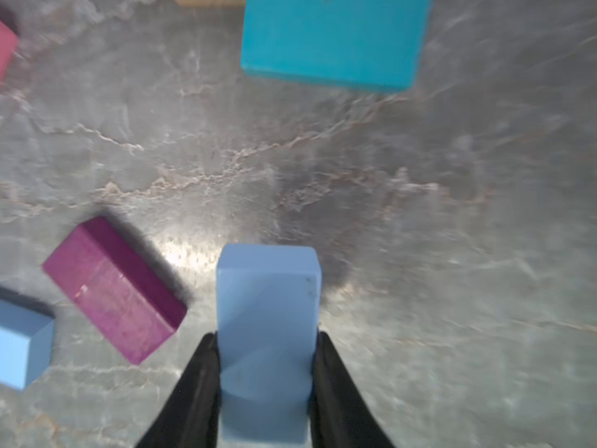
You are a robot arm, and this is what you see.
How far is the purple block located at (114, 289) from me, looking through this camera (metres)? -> 0.118 m, roughly.
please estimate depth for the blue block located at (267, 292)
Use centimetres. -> Somewhere near 7.6 cm.
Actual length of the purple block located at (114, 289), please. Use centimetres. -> That's around 5.8 cm.
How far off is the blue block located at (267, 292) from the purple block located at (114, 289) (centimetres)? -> Roughly 7.8 cm.
